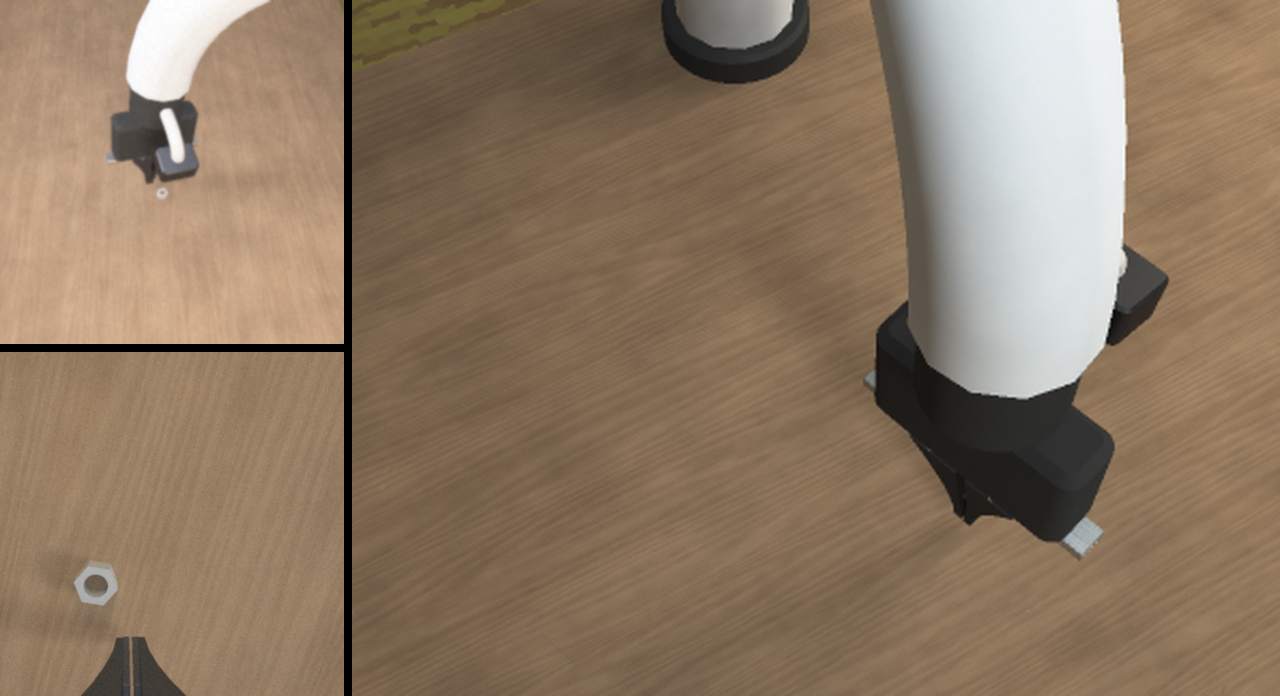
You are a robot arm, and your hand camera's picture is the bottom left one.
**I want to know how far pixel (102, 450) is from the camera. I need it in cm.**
About 11.0 centimeters.

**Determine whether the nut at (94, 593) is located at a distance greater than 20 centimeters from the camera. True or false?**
False.

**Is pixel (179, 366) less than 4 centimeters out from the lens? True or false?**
False.

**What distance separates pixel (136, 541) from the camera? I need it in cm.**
About 11.8 centimeters.

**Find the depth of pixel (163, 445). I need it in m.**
About 0.113 meters.

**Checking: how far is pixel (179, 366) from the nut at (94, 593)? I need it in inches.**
About 3.1 inches.

